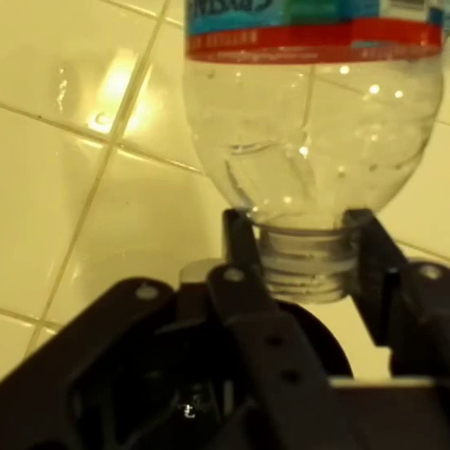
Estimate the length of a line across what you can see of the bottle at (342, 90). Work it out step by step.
Real size: about 6.3 cm
Edge pixels: (184, 90), (442, 90)
Size in the image = 442 - 184 = 258 px
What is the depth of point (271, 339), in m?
0.098
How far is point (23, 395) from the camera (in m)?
0.092
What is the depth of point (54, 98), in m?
0.352
